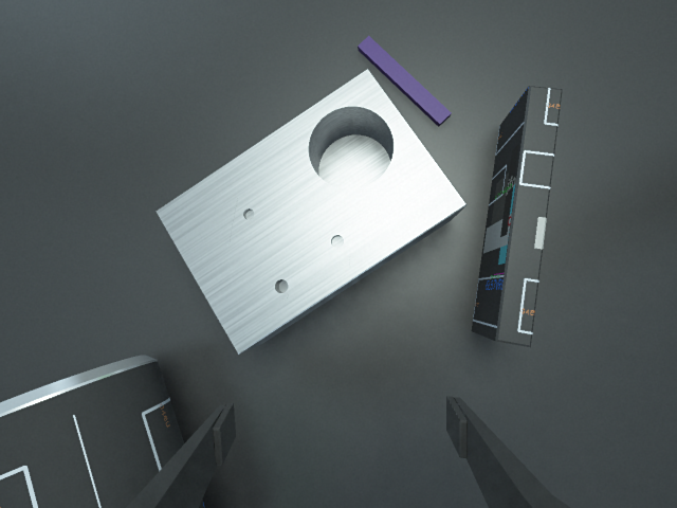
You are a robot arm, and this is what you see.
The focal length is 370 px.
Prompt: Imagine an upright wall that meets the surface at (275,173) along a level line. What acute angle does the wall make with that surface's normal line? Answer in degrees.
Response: 0°.

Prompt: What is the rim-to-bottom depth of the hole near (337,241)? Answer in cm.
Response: 0.4 cm.

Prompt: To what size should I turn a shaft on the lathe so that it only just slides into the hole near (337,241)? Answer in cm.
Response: 0.6 cm.

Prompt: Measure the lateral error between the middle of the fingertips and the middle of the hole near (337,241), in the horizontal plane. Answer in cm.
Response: 6.7 cm.

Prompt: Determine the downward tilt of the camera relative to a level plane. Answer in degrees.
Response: 82°.

